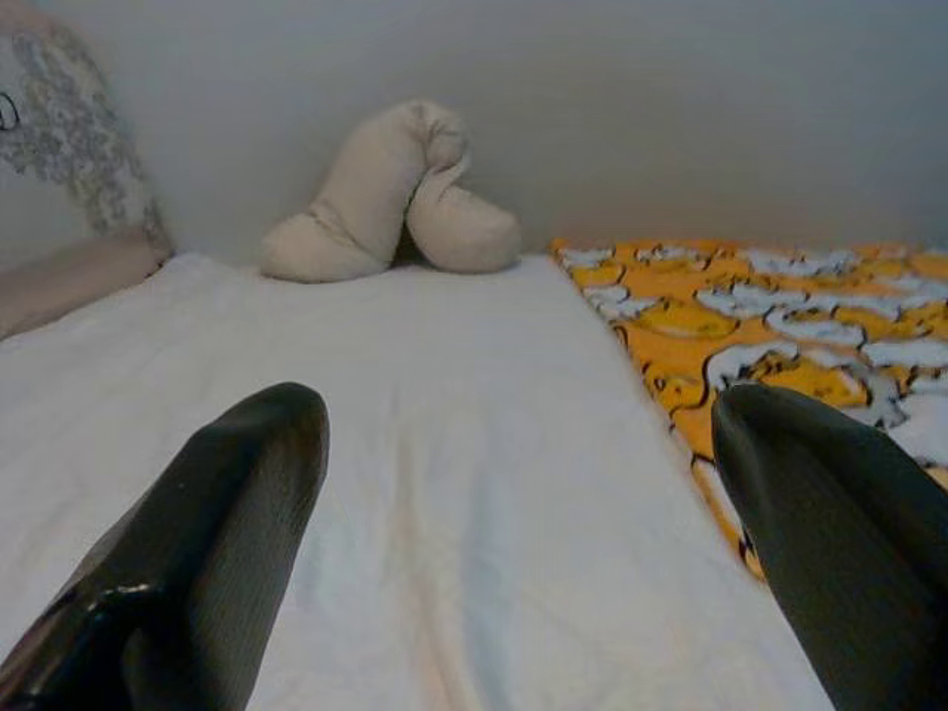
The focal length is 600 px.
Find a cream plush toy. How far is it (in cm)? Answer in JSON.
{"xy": [388, 194], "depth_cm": 102.6}
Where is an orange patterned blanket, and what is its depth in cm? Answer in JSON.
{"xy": [770, 317], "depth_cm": 76.2}
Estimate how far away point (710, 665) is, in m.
0.292
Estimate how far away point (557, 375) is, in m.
0.624
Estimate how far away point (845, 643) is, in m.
0.072
